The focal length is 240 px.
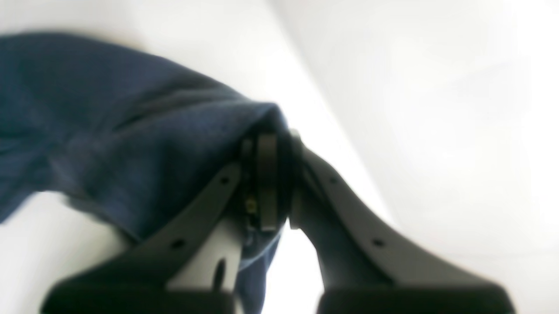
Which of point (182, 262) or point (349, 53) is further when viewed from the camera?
point (349, 53)

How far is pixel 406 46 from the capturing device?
0.437m

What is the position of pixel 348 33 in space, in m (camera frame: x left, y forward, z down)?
(-0.133, 0.465, -0.242)

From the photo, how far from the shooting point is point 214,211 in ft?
0.231

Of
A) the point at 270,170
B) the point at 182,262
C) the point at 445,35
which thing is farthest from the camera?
the point at 445,35

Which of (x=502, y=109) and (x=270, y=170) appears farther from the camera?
(x=502, y=109)

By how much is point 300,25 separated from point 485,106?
37.8 cm

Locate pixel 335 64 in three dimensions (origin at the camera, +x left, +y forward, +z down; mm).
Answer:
(-115, 502, -194)

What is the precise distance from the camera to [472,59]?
0.407m

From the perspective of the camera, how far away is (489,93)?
417 mm

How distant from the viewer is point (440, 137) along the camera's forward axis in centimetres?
48.0

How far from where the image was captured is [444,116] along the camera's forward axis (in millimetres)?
461

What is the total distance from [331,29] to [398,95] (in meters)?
0.186

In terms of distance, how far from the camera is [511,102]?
0.410 m

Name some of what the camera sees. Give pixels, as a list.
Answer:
- T-shirt (131, 144)

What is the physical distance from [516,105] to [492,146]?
0.262ft

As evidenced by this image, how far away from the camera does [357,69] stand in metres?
0.489

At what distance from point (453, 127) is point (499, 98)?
8.1 centimetres
